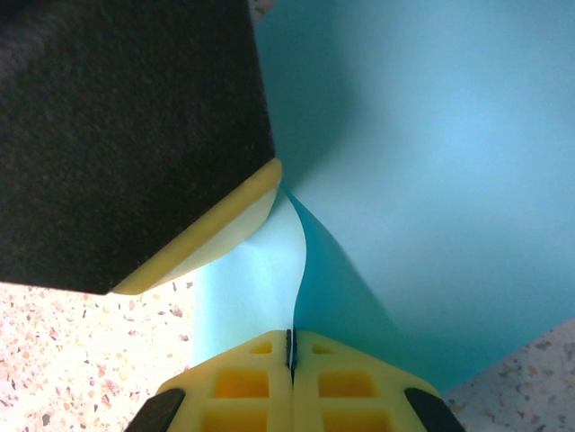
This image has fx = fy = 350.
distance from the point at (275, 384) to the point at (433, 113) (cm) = 7
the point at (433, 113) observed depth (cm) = 8
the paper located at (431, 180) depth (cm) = 8
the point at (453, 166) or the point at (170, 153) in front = point at (170, 153)
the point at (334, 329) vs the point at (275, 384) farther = point at (334, 329)
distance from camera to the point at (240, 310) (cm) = 10
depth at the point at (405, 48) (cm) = 8
